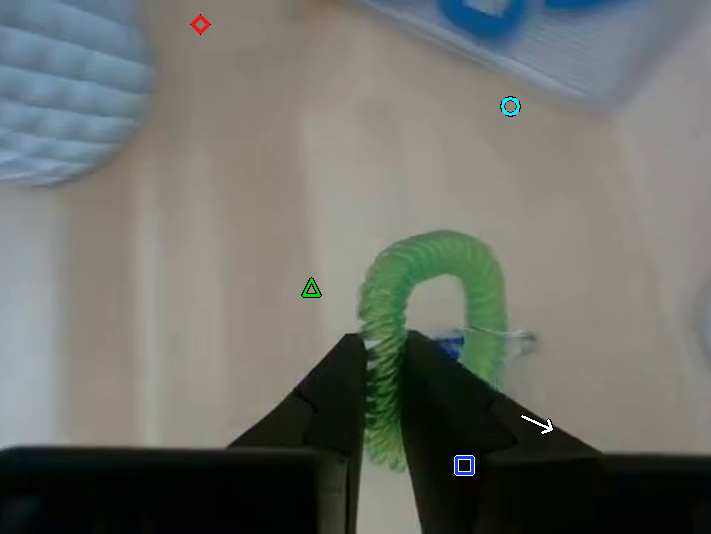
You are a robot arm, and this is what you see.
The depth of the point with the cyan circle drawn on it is 22.6 centimeters.
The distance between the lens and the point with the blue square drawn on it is 6.2 centimeters.
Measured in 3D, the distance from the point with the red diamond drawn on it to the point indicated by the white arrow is 28.3 centimeters.
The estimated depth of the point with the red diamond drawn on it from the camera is 26.9 centimeters.
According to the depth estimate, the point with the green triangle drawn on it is 22.1 centimeters from the camera.
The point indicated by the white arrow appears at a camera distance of 6.4 centimeters.
